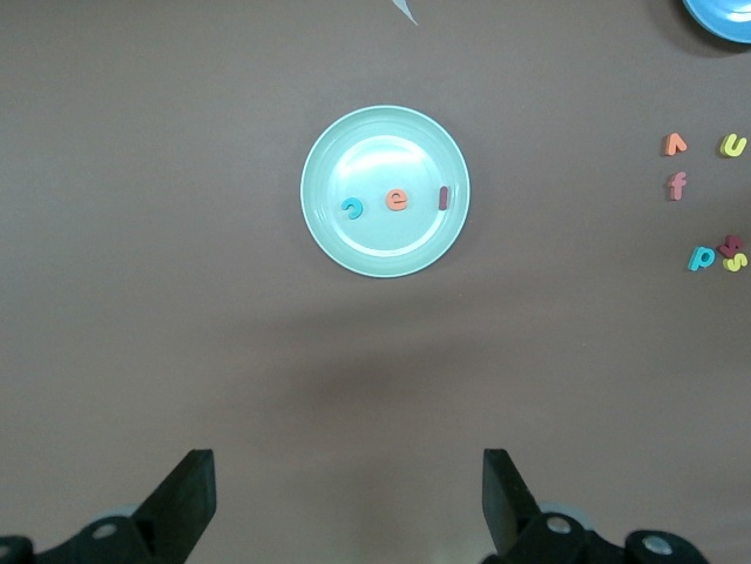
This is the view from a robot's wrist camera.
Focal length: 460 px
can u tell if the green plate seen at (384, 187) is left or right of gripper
Right
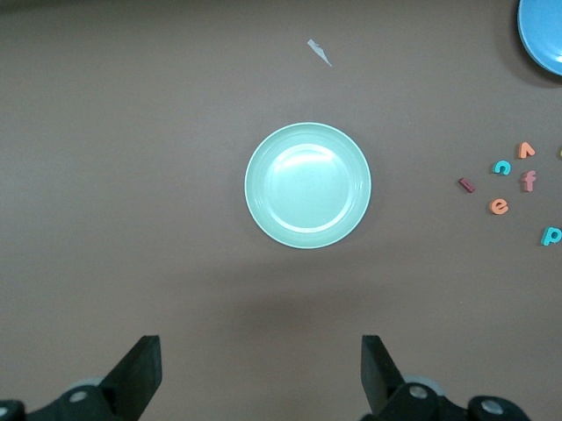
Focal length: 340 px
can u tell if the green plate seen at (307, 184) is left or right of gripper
Right
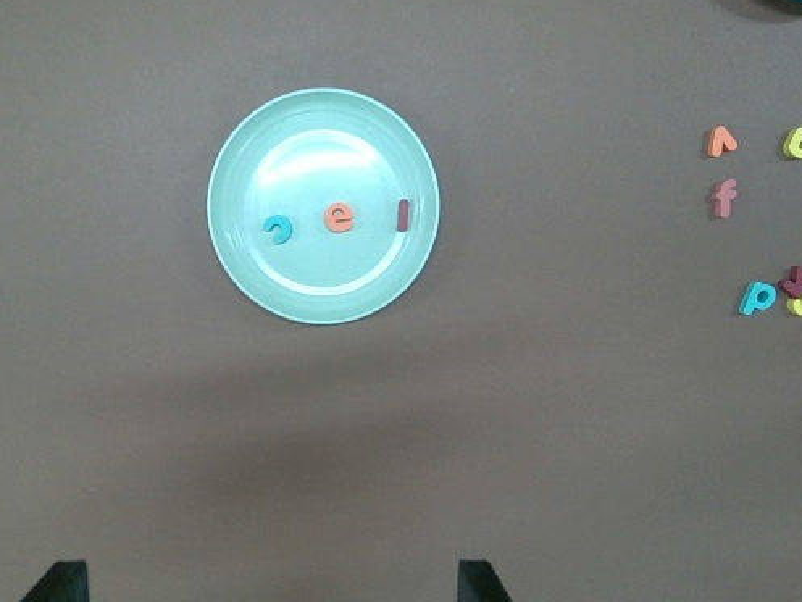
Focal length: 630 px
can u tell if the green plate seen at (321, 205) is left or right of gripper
Right
